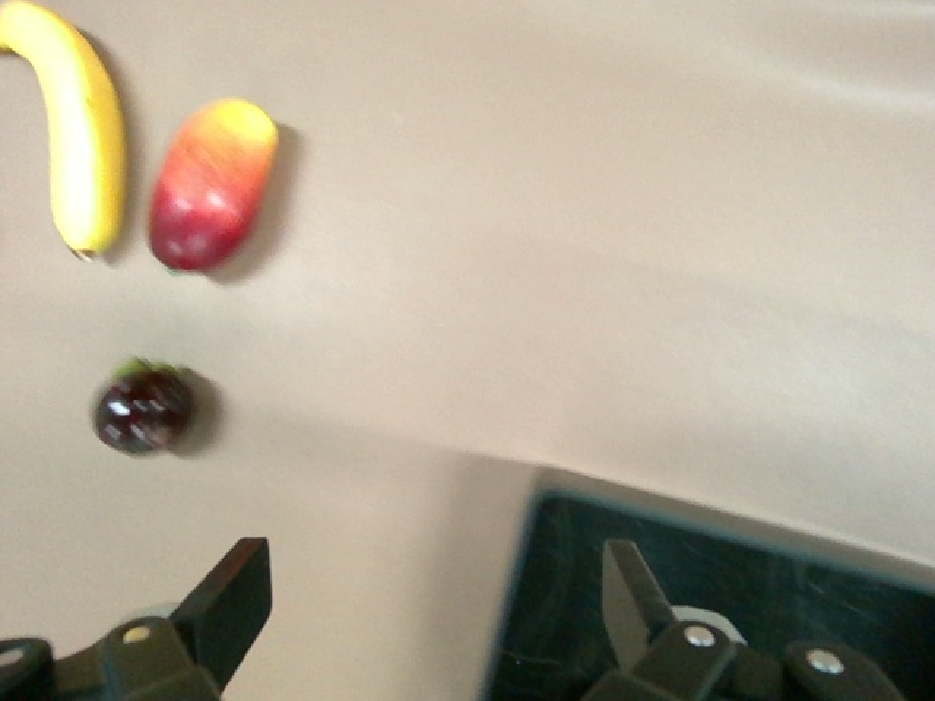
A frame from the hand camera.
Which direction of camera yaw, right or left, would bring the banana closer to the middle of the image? left
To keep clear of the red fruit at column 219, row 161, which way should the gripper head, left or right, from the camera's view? right
